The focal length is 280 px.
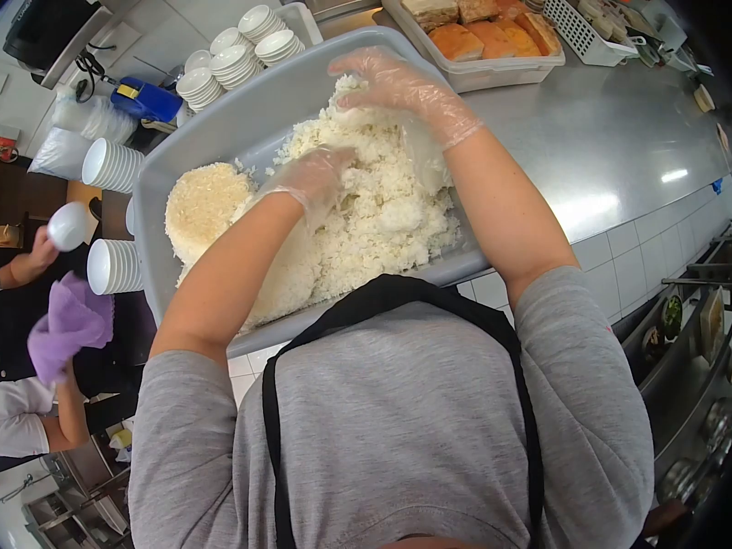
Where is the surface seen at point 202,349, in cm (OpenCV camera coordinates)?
(-13.9, 6.5, 20.6)

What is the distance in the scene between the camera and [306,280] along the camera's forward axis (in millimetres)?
379

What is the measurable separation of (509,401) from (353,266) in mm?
282

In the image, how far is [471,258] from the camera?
279 mm

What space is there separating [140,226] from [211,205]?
0.142 metres

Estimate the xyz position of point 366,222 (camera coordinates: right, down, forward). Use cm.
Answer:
(0.2, -7.2, 38.6)

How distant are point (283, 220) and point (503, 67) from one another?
420 mm

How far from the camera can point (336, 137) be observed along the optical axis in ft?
1.285

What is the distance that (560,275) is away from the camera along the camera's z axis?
0.630 feet

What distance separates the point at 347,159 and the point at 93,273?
1.698 feet

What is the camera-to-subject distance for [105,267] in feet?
1.130

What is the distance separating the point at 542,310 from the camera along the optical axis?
0.612 ft

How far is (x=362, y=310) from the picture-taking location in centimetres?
26.0

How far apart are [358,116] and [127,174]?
1.733ft

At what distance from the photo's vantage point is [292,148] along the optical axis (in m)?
0.417

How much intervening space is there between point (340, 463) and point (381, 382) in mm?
63

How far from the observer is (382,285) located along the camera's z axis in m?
0.256

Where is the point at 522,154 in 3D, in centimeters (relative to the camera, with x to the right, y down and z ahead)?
(27.2, -20.4, 39.7)
